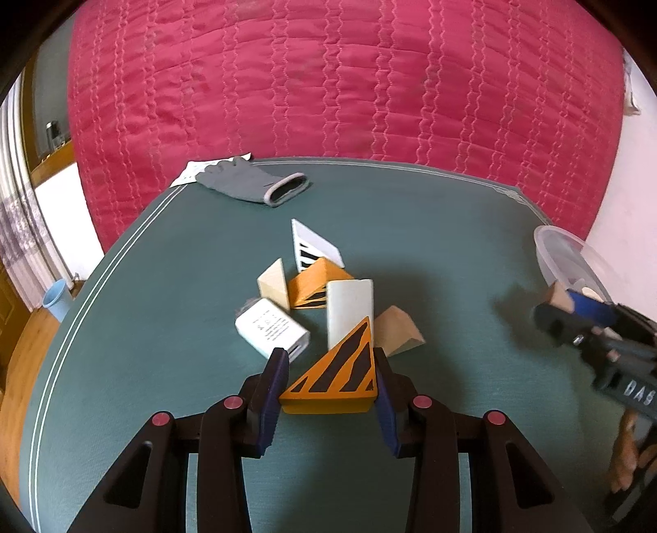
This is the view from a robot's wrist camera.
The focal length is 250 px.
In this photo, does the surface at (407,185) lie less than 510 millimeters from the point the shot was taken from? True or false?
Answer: true
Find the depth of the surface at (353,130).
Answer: about 434 millimeters
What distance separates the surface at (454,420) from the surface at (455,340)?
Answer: about 132 millimeters
